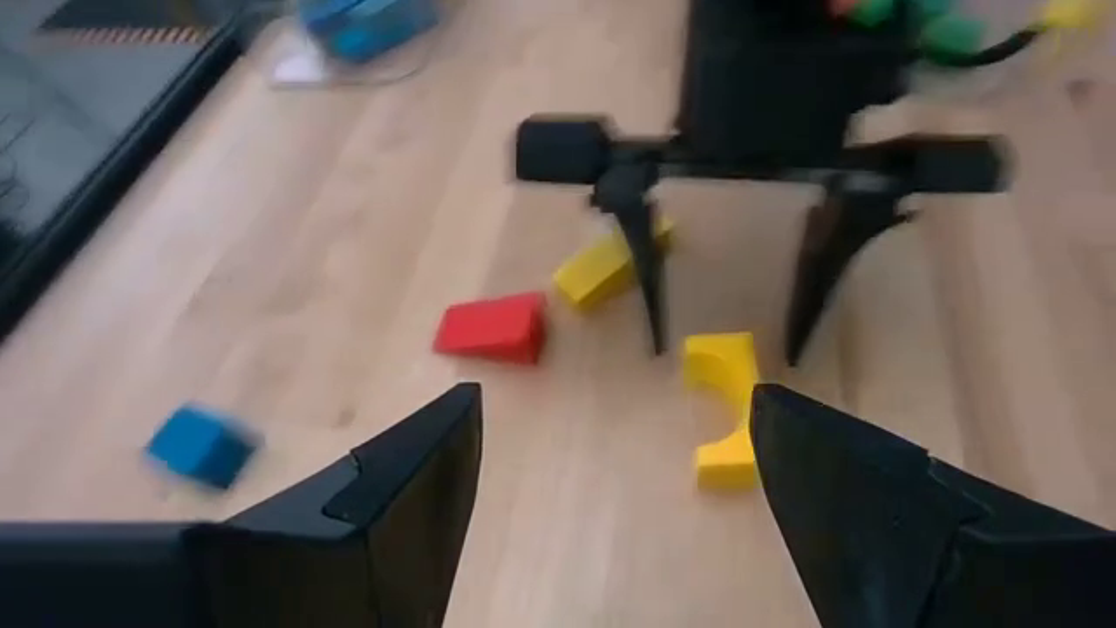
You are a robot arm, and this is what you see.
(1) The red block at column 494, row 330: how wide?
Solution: About 0.031 m
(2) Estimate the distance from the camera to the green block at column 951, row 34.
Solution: About 0.364 m
